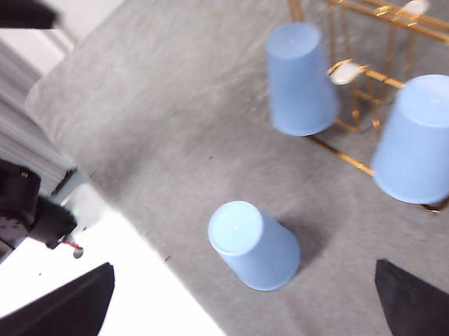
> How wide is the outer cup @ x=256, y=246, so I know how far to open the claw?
6.5 cm.
